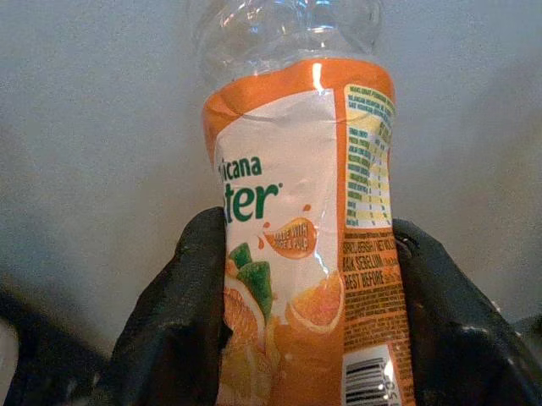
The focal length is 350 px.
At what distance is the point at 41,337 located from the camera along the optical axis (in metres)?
0.328

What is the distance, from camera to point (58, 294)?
0.346m

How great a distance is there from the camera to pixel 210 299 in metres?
0.066

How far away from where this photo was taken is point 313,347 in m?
0.064

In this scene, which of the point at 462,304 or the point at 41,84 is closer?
the point at 462,304

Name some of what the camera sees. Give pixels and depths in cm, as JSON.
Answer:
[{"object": "juice bottle", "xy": [305, 254], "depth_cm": 6.8}]

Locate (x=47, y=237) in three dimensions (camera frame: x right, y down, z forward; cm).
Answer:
(-19.7, 2.9, 29.6)

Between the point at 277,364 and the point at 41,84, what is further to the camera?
the point at 41,84

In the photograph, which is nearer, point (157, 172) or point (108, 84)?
point (108, 84)

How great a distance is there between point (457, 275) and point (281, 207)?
0.125 feet

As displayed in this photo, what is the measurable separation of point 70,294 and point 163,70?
25.8cm

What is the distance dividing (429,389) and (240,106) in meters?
0.070

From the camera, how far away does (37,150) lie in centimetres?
24.5

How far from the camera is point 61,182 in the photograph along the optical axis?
0.265 metres

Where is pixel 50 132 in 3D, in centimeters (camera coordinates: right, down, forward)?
(-15.7, -5.0, 23.8)

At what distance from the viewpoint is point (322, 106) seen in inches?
2.83

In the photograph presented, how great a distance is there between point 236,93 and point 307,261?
41mm

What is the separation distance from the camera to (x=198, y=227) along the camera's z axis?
0.084 meters
